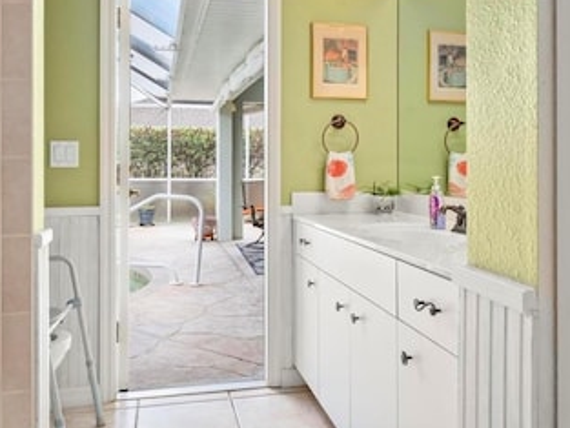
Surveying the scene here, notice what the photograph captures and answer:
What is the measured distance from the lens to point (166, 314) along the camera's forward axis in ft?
13.4

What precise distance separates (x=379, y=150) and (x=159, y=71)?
20.1 ft

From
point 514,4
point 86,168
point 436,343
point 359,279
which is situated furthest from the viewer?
point 86,168

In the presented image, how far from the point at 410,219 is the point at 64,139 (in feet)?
5.51

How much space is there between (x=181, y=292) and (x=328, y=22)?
3.04 metres

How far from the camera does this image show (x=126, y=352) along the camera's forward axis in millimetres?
2659

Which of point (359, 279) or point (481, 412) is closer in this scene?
point (481, 412)

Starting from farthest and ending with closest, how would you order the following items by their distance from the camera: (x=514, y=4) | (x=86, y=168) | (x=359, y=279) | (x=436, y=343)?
(x=86, y=168) → (x=359, y=279) → (x=436, y=343) → (x=514, y=4)

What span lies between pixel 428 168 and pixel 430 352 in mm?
1269

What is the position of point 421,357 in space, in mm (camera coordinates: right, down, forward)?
(363, 375, 1430)

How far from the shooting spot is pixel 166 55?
656 cm

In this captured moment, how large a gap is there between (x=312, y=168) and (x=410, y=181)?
1.65ft

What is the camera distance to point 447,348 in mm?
1293

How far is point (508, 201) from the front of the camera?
38.3 inches

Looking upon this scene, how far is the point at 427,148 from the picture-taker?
2.47 m

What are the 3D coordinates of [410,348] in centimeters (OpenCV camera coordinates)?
(35, 37, 149)

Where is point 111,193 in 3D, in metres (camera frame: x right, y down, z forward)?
(-0.81, -0.10, 2.39)

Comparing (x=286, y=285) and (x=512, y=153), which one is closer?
(x=512, y=153)

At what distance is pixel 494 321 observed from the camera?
3.33 ft

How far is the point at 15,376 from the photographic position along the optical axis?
1.40 meters

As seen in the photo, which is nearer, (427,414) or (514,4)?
(514,4)

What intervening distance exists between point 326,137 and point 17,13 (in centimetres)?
164

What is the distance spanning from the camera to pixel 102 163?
2367 mm
